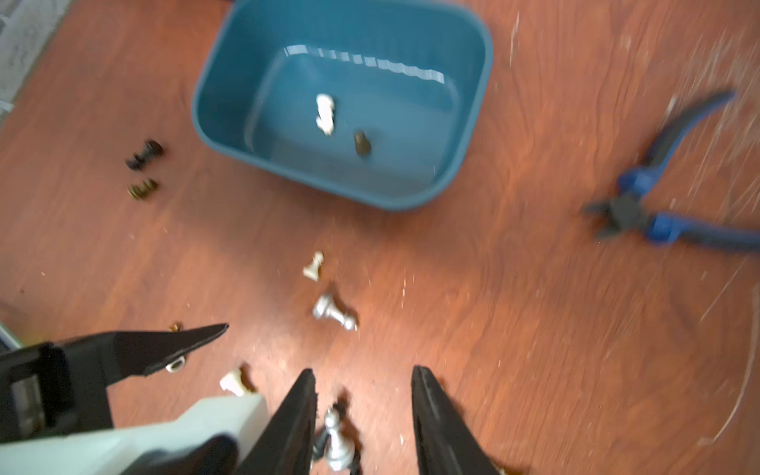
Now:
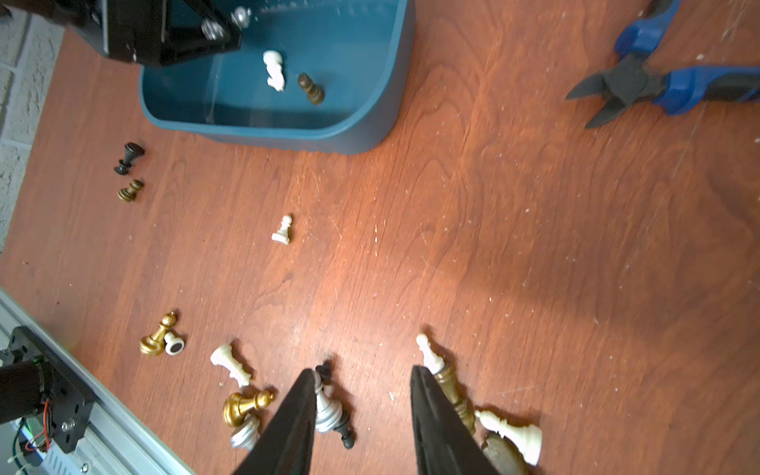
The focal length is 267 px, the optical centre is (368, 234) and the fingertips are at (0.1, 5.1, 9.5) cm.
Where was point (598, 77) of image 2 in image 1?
[605, 203]
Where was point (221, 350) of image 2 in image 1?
[231, 374]
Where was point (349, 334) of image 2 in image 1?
[367, 376]
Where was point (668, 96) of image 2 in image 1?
[652, 232]
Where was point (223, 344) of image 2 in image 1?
[231, 368]
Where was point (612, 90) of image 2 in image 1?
[613, 216]
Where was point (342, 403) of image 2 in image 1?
[354, 443]
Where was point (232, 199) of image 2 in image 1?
[261, 223]
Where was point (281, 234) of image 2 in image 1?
[311, 270]
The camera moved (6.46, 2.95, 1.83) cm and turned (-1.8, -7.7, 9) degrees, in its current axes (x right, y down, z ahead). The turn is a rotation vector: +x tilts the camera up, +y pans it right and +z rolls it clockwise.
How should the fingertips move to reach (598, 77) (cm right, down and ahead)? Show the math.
Same point in image 1: (605, 203)
Lens distortion: small
Without the rotation = (605, 203) rotated by (1.8, 7.7, -9) degrees = (670, 144)
Parallax in x = 670 − 598 = 72 px
Pixels from centre = 670 − 368 = 302 px
Depth = (focal length × move right − pixels from centre × move ahead) ÷ parallax = (267 × 6.46 − 302 × 1.83) ÷ 72 = (1724.82 − 552.66) ÷ 72 = 1172.16 ÷ 72 = 16.3 cm
Right of the camera ≈ 14.2 cm
Down from the camera ≈ -9.0 cm
Offset = (right, down, depth) − fingertips = (14.2, -9.0, 16.3) − (0.1, 5.1, 9.5) = (14.1, -14.1, 6.8) cm
Between the fingers? no
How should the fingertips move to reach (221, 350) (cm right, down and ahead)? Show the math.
Same point in image 1: (231, 374)
Lens distortion: small
Without the rotation = (231, 374) rotated by (1.8, 7.7, -9) degrees = (296, 372)
Parallax in x = 296 − 221 = 75 px
Pixels from centre = 296 − 368 = -72 px
Depth = (focal length × move right − pixels from centre × move ahead) ÷ parallax = (267 × 6.46 − (-72) × 1.83) ÷ 75 = (1724.82 − (-131.76)) ÷ 75 = 1856.58 ÷ 75 = 24.8 cm
Right of the camera ≈ -13.7 cm
Down from the camera ≈ 10.0 cm
Offset = (right, down, depth) − fingertips = (-13.7, 10.0, 24.8) − (0.1, 5.1, 9.5) = (-13.8, 4.9, 15.3) cm
Between the fingers? no
